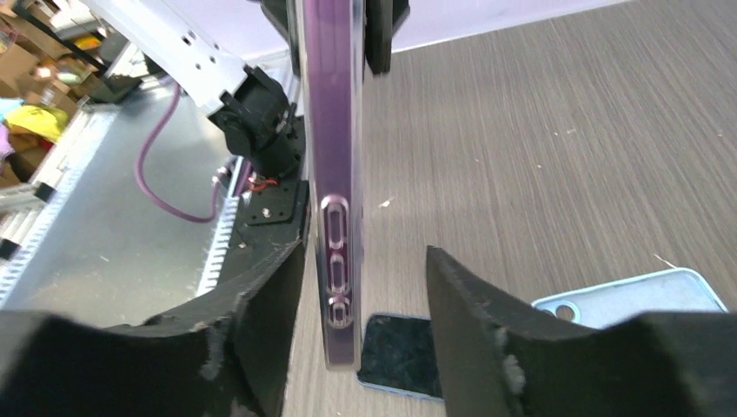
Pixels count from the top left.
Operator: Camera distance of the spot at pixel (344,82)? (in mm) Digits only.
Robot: 71
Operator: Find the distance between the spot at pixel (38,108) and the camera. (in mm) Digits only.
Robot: 2142
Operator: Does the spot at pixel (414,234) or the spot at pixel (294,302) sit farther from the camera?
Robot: spot at pixel (414,234)
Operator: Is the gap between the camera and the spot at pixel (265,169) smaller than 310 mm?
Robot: No
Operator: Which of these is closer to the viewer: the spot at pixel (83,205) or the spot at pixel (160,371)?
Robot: spot at pixel (160,371)
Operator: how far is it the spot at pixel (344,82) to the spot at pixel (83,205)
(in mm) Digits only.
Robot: 741
